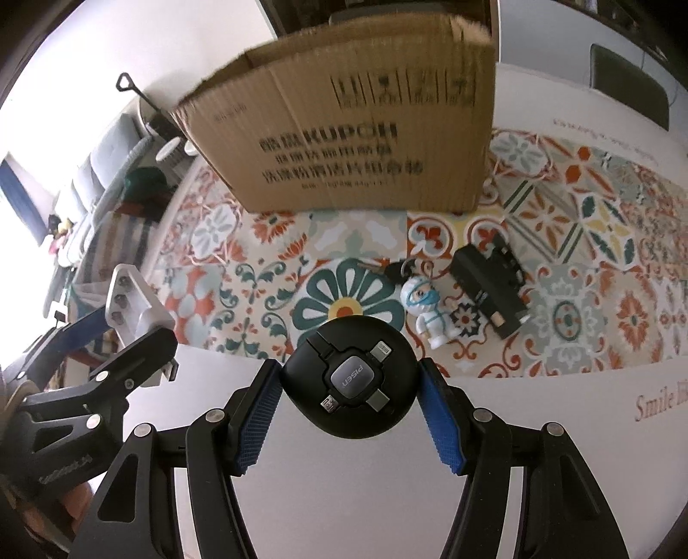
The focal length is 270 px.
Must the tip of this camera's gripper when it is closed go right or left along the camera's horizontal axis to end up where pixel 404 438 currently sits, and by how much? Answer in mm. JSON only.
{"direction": "right", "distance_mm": 38}

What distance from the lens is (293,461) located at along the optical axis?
172 millimetres

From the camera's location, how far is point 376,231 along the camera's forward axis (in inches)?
8.93

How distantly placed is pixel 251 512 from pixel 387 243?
0.265 m

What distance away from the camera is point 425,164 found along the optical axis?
0.167 meters

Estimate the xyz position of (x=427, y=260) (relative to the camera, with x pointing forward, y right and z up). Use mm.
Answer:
(205, 63, 29)

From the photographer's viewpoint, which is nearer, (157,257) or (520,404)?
(520,404)

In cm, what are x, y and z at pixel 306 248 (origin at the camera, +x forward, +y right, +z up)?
(23.9, -3.8, 4.4)

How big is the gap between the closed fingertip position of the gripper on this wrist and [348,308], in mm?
82

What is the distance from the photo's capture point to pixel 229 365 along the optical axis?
215mm

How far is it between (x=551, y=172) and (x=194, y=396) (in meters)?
0.441

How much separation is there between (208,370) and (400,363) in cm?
19.8

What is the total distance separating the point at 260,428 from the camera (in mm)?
85

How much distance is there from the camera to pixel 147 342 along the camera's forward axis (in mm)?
95

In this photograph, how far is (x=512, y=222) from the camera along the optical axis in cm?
19.8

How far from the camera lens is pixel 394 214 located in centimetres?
22.9

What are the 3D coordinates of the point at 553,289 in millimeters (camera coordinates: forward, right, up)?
(168, 166, 6)

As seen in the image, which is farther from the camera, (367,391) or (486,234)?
(486,234)

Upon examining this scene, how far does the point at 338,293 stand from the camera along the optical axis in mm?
214

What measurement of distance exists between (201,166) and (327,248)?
1.077ft

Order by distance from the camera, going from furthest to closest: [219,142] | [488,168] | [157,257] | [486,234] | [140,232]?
[140,232]
[157,257]
[488,168]
[486,234]
[219,142]

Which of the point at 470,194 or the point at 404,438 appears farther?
the point at 470,194

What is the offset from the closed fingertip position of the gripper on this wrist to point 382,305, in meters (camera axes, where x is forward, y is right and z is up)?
(0.072, 0.025, 0.029)

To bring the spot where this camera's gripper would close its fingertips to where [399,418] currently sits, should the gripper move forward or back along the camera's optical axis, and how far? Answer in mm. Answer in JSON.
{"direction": "back", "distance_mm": 31}

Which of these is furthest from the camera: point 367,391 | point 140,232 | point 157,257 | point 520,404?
point 140,232

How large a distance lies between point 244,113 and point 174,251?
0.235 metres

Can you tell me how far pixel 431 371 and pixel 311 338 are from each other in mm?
51
